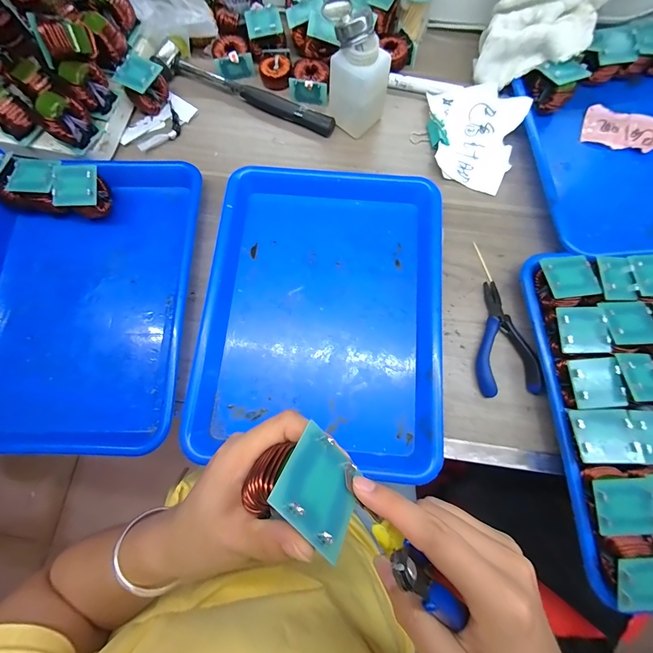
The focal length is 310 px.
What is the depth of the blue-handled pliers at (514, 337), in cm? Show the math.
Edges: (485, 280), (494, 397)
Real size parallel to the image plane: about 12.7 cm
Apparent size = sqrt((494 - 485)^2 + (397 - 280)^2) = 117 px
Depth = focal length * real size / apparent size = 310 * 12.7 / 117 = 33.6 cm
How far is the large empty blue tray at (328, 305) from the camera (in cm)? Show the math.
Edges: (373, 174), (375, 480)
Real size parallel to the image plane: about 33.8 cm
Apparent size = sqrt((375 - 373)^2 + (480 - 174)^2) = 306 px
Depth = focal length * real size / apparent size = 310 * 33.8 / 306 = 34.2 cm
